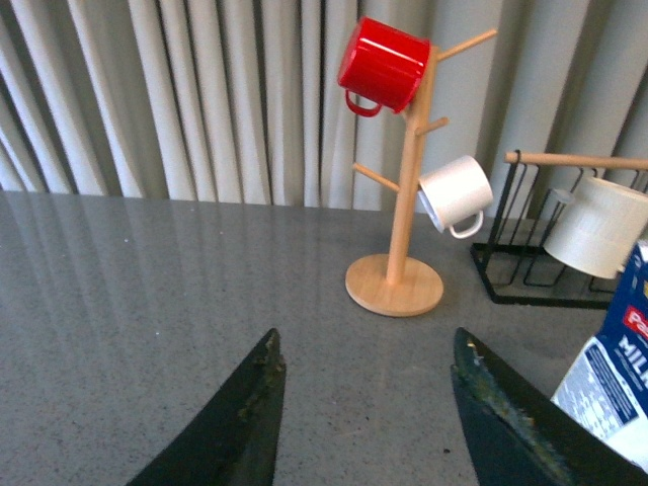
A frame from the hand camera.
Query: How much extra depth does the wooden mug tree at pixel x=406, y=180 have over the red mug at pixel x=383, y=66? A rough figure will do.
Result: ~80 millimeters
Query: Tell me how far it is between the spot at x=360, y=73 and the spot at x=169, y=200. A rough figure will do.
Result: ~529 millimeters
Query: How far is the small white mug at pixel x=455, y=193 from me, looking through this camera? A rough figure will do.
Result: ~451 millimeters
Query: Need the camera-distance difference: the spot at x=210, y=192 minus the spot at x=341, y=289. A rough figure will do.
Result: ~205 millimeters
